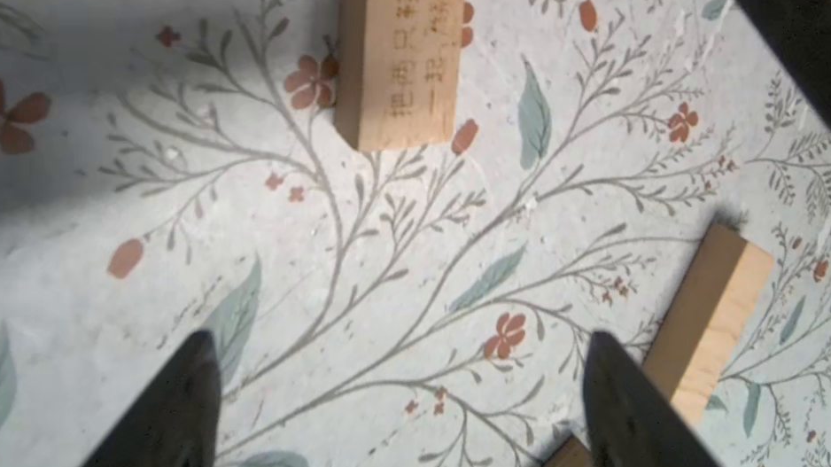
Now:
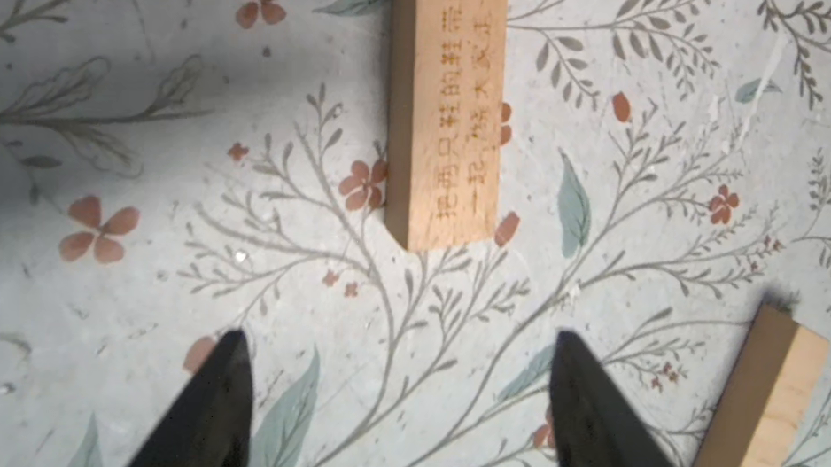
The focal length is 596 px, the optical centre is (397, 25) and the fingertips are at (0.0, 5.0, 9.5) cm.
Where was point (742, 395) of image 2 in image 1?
[689, 309]
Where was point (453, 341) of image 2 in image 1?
[404, 251]
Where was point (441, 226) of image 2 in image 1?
[395, 126]
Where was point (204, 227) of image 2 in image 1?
[129, 119]
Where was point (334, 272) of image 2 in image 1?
[278, 175]
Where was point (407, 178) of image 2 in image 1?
[359, 74]
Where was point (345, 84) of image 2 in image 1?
out of view
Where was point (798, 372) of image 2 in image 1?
[743, 287]
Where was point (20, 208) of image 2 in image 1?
out of view
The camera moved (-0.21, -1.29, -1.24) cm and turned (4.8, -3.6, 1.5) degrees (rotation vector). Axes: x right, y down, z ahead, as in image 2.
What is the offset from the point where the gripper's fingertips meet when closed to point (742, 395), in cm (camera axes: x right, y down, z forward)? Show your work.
In image 1: (689, 309)
Lens distortion: small, but non-square pixels can throw off triangulation
Estimated depth ≈ 21.2 cm
Right of the camera ≈ 12.3 cm
Down from the camera ≈ 12.4 cm
From the fingertips = (right, down, depth) - fingertips = (12.3, 12.4, 21.2) - (0.0, 5.0, 9.5) = (12.3, 7.4, 11.7) cm
Would the fingertips close on that exact spot? no
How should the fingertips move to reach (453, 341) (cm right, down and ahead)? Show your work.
In image 1: (404, 251)
Lens distortion: small, but non-square pixels can throw off triangulation
Estimated depth ≈ 16.0 cm
Right of the camera ≈ 1.5 cm
Down from the camera ≈ 7.9 cm
From the fingertips = (right, down, depth) - fingertips = (1.5, 7.9, 16.0) - (0.0, 5.0, 9.5) = (1.5, 2.9, 6.5) cm
Would the fingertips close on that exact spot? no
